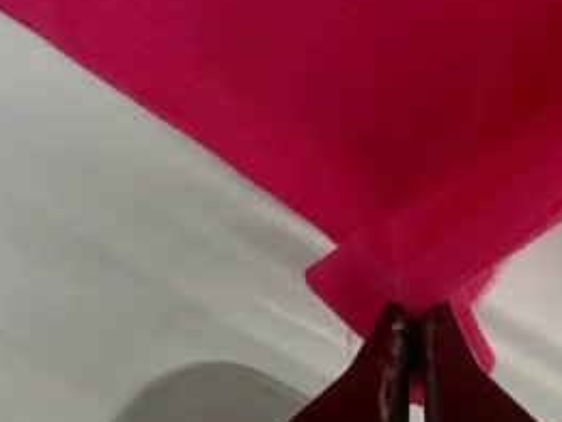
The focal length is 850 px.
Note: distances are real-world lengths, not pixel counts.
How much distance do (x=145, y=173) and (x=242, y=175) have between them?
26 mm

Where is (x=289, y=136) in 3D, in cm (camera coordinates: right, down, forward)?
(0.3, -1.8, 20.4)

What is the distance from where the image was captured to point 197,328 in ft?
0.79

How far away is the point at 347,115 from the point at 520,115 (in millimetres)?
40

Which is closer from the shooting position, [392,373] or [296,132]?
[392,373]

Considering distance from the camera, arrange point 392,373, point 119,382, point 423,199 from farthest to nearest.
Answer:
point 119,382, point 423,199, point 392,373

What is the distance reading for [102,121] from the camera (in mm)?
218

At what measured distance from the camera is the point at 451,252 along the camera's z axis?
0.20 meters

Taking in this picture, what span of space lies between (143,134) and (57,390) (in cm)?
9.5

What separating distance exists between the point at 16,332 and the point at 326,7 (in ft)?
0.46

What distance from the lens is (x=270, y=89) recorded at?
7.84 inches

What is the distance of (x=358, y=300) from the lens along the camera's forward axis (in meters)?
0.22

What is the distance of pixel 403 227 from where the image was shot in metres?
0.20

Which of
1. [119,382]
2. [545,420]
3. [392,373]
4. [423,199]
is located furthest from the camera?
[119,382]

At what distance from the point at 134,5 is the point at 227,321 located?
0.09m

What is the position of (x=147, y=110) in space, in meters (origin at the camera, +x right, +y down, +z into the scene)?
(-0.032, -0.024, 0.213)

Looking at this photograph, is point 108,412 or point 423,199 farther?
point 108,412

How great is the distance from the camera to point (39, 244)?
24.2cm

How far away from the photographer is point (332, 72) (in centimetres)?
19.2

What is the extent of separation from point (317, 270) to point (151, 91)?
60 millimetres

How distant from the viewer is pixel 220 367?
0.806 ft

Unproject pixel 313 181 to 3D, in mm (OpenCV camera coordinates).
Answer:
(8, -7, 208)
